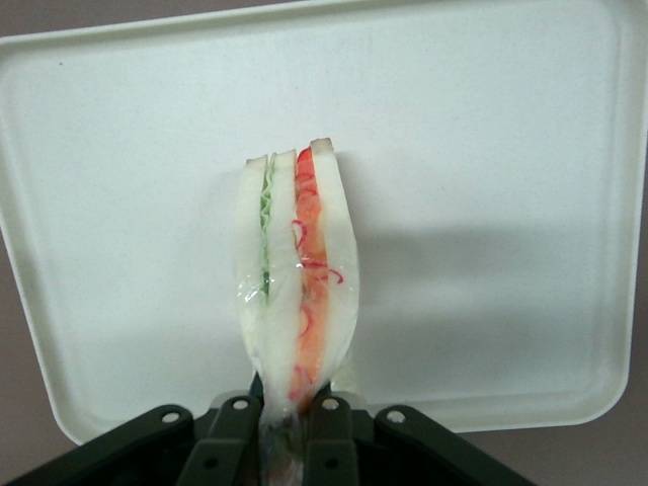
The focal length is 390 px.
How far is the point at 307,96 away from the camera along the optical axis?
0.227m

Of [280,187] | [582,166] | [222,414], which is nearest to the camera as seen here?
[222,414]

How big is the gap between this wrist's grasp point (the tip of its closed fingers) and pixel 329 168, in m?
0.098

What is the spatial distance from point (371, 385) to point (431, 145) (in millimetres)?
160

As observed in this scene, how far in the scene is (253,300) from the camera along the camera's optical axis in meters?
0.158

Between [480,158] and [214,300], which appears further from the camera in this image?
[214,300]

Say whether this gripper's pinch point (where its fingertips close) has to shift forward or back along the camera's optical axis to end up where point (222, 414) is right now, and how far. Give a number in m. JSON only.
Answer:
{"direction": "back", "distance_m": 0.051}

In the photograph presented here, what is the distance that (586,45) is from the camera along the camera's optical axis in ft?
0.708

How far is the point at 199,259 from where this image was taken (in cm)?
25.1

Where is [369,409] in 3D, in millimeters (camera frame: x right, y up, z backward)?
(29, -110, -268)

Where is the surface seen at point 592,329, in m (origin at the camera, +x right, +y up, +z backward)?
(0.171, -0.052, -0.251)

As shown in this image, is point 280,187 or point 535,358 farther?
point 535,358

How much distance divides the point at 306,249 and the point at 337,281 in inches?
0.76

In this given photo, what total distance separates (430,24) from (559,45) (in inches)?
2.84

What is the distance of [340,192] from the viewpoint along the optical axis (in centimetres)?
18.3

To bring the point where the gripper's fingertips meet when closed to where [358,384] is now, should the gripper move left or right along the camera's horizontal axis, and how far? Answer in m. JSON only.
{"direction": "right", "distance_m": 0.034}

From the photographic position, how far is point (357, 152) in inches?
9.17

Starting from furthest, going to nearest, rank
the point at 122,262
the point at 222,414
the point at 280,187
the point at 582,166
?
the point at 122,262
the point at 582,166
the point at 280,187
the point at 222,414

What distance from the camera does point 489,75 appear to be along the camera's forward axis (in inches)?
8.70

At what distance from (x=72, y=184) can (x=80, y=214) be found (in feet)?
0.061

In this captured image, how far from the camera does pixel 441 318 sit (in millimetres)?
253

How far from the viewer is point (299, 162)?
20.1 centimetres

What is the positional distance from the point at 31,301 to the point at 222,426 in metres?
0.226

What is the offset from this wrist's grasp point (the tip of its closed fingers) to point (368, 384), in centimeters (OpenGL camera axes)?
(4.0, -4.0, -10.2)

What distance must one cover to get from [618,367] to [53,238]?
37.6 cm

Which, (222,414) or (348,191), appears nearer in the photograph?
(222,414)

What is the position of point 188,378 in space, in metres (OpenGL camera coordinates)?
(-0.095, -0.089, -0.269)
